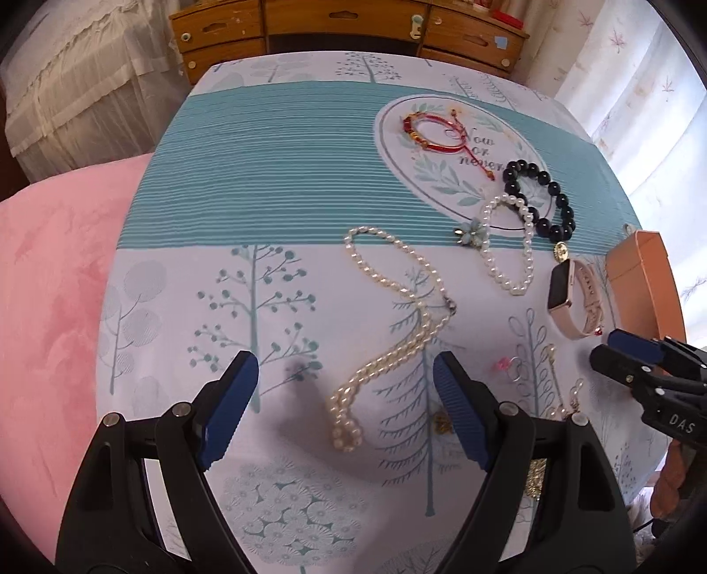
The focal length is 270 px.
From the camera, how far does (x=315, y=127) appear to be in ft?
0.740

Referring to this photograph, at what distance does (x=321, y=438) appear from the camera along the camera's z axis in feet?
0.437

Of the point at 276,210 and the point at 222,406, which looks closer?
the point at 222,406

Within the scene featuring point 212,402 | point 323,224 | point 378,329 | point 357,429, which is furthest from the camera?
point 323,224

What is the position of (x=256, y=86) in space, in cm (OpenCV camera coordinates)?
(-11.0, -23.5, 26.0)

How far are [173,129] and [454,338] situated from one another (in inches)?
13.54

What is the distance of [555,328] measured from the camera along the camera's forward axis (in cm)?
16.2

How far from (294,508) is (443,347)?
137 millimetres

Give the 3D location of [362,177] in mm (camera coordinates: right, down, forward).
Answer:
(12, -78, 203)

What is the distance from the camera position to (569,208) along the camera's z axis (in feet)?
0.641

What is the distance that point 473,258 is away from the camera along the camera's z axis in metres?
0.181

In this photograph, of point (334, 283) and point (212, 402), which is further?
point (334, 283)

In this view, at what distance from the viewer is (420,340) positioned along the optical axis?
0.514 feet

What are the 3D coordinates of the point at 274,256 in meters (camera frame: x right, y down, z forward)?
(-0.047, -0.014, 0.174)

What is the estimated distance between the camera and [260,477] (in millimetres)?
121

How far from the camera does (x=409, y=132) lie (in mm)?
221

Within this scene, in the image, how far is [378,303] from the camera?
165mm

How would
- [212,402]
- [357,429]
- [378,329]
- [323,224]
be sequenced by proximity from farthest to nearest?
[323,224] > [378,329] > [357,429] > [212,402]

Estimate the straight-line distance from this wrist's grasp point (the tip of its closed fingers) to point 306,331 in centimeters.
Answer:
3.5

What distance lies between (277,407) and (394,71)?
39.7 cm

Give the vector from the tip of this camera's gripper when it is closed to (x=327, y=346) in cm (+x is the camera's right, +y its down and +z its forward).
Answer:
(-1.1, 0.5, 2.3)

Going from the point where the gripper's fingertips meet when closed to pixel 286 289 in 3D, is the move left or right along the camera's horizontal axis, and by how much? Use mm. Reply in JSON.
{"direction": "left", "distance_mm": 37}

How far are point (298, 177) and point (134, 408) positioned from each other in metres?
0.214

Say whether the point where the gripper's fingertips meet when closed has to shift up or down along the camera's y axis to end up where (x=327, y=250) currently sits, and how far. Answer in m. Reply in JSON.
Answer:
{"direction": "up", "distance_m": 0.052}

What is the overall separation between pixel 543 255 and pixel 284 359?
0.713ft

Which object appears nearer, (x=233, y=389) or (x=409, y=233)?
(x=233, y=389)

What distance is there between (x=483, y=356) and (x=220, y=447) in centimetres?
15.5
